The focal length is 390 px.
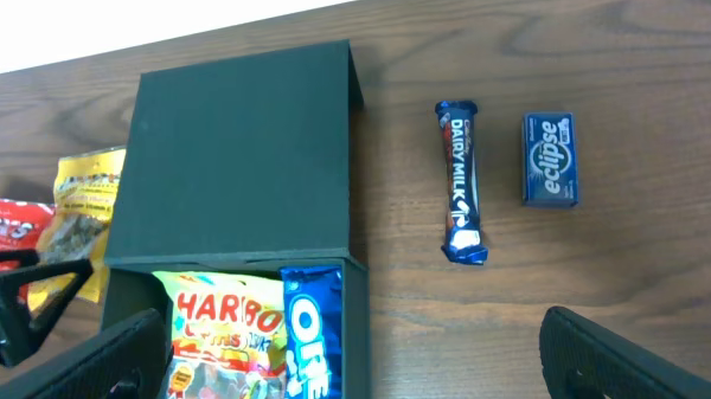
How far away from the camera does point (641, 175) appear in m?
0.315

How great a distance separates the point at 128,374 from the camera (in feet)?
0.270

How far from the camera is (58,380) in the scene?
0.064 metres

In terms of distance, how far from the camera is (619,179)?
318 mm

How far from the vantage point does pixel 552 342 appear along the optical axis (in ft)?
0.293

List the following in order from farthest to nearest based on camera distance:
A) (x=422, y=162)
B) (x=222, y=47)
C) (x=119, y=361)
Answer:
(x=222, y=47)
(x=422, y=162)
(x=119, y=361)

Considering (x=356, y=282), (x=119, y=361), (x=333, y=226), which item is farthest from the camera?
(x=356, y=282)

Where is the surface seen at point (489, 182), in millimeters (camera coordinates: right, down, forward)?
(118, -15, 339)

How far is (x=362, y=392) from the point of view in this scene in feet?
0.932

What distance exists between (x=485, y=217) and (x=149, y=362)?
11.41 inches

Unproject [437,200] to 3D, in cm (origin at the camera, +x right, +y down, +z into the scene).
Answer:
(7.3, 0.1, 34.4)

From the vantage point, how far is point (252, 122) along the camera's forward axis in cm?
31.1

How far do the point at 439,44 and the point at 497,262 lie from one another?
223mm

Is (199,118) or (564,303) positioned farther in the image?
(199,118)

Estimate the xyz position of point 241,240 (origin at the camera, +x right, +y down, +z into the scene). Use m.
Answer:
(-0.084, 0.030, 0.281)

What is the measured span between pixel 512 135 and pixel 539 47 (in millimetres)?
96

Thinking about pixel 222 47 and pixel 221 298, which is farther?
pixel 222 47

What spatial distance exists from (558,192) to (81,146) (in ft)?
1.679

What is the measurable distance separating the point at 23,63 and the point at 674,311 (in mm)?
776

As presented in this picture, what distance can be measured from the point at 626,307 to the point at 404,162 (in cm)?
20.7

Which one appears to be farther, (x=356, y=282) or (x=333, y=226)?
(x=356, y=282)

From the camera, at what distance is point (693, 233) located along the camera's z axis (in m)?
0.296

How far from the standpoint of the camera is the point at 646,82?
13.26 inches
